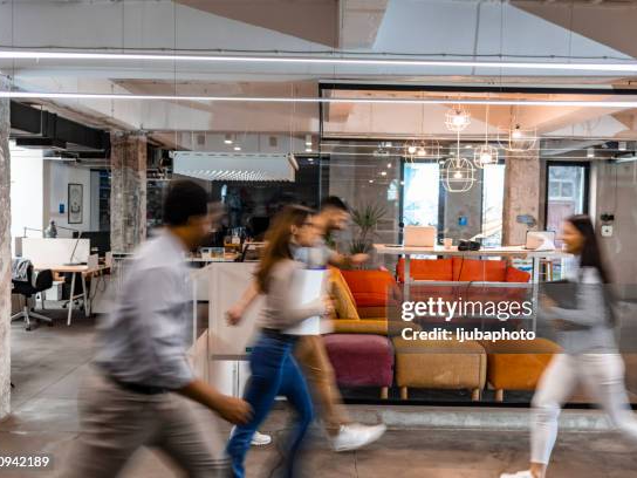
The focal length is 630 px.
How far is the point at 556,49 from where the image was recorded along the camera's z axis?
16.4 ft

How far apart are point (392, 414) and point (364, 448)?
1.88ft

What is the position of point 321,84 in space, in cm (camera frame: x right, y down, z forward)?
(2, -126, 518)

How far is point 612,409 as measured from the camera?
336cm

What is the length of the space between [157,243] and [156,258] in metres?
0.07

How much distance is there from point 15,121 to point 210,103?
2507 millimetres

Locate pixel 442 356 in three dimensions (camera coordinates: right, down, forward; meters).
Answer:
(0.96, 0.92, 4.93)

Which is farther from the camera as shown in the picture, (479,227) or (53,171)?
(53,171)

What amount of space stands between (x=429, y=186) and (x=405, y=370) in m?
4.19

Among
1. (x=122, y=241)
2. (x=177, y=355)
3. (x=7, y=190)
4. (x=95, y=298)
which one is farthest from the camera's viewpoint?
(x=95, y=298)

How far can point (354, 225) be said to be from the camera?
7349 millimetres

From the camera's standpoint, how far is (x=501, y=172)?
319 inches

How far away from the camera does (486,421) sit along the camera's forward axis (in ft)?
15.8

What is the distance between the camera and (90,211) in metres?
12.1

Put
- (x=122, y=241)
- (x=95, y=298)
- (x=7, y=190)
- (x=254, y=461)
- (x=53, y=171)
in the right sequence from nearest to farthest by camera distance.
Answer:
(x=254, y=461) → (x=7, y=190) → (x=122, y=241) → (x=95, y=298) → (x=53, y=171)

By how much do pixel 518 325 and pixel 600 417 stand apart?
91 cm

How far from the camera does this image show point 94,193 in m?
12.3

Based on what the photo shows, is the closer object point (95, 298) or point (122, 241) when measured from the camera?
point (122, 241)

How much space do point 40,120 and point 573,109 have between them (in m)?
7.03

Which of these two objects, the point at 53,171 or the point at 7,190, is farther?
the point at 53,171

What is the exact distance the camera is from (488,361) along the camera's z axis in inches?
198

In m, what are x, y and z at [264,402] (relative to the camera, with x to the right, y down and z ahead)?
(-0.26, 0.78, 3.04)

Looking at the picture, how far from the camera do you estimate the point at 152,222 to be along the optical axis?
7092mm
